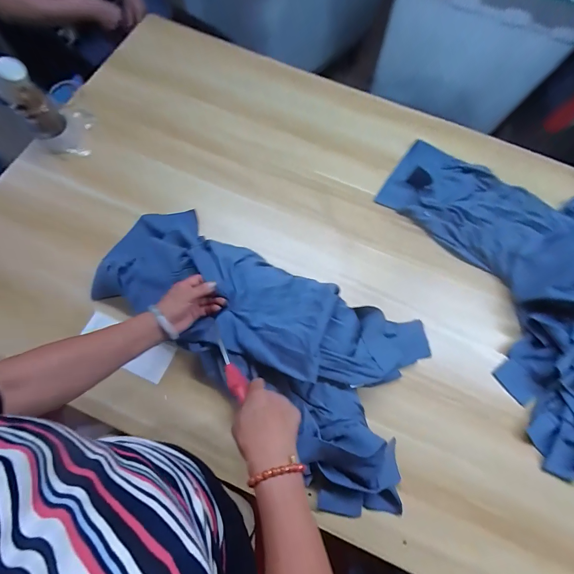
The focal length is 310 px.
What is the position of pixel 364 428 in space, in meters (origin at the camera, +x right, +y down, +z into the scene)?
(0.131, 0.239, 0.518)

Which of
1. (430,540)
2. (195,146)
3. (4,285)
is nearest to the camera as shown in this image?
(430,540)

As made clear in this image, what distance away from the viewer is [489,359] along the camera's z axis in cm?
63.1

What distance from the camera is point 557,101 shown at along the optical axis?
4.401 ft

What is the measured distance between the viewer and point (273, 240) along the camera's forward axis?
2.267 ft

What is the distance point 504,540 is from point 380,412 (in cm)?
29.1

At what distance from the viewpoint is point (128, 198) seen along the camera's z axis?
0.70 meters

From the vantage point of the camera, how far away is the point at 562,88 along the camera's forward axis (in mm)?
1269

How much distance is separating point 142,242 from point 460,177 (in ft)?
2.51

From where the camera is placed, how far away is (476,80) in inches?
52.77

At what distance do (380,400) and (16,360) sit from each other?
57.9 cm

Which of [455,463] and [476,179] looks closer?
[455,463]

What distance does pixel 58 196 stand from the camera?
0.70 metres

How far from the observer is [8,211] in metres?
0.66

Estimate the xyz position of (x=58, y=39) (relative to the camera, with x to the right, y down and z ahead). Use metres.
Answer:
(-0.616, -0.667, 0.824)

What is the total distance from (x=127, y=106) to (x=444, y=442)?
3.316 feet

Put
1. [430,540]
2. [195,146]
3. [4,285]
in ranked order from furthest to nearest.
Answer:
1. [195,146]
2. [4,285]
3. [430,540]

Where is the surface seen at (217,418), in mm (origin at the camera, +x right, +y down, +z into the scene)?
(-133, 251, 584)

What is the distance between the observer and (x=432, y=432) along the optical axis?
1.942 feet

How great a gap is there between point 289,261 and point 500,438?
54.1 centimetres

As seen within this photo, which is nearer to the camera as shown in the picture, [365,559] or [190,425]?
[190,425]

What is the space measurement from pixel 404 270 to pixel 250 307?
0.34m

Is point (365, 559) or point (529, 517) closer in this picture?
point (529, 517)
